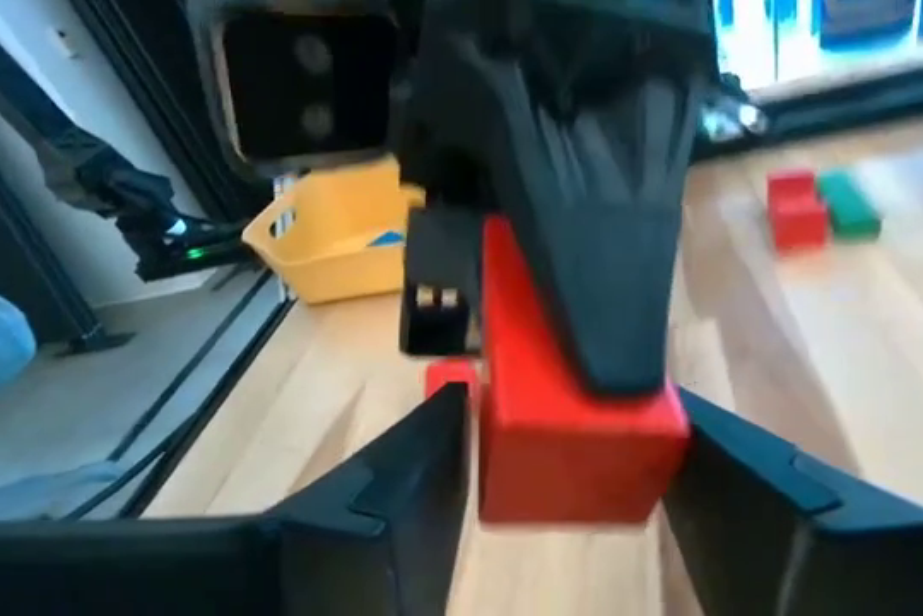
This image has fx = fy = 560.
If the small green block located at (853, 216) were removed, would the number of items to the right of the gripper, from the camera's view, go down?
yes

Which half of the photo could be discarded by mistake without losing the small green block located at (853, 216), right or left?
left

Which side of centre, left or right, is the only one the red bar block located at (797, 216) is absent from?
left

